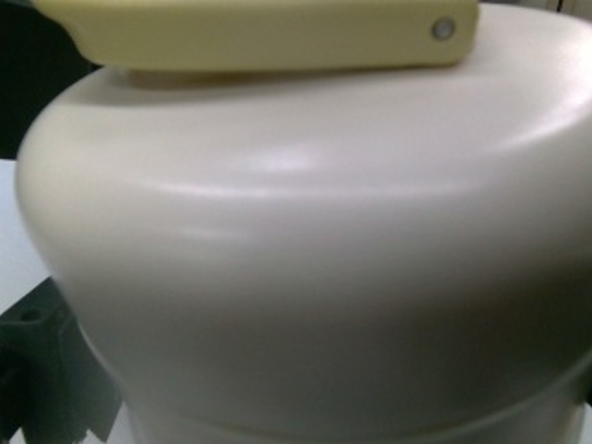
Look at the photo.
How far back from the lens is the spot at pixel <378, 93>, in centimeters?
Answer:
5.4 centimeters
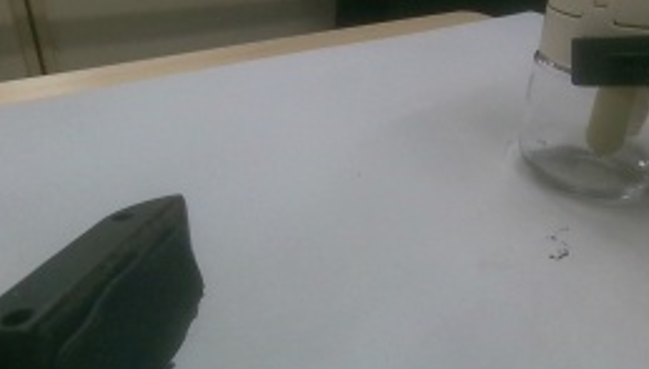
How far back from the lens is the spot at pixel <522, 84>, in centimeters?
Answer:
44.1 centimeters
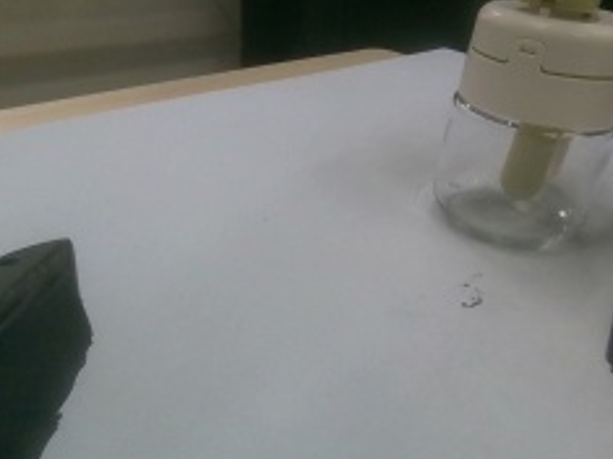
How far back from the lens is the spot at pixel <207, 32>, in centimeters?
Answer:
175.5 centimeters
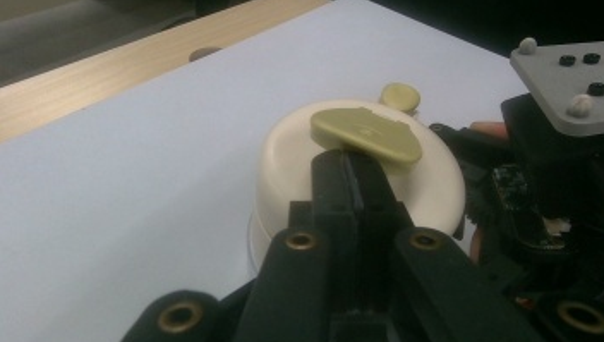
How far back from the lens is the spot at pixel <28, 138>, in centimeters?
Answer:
27.7 centimeters
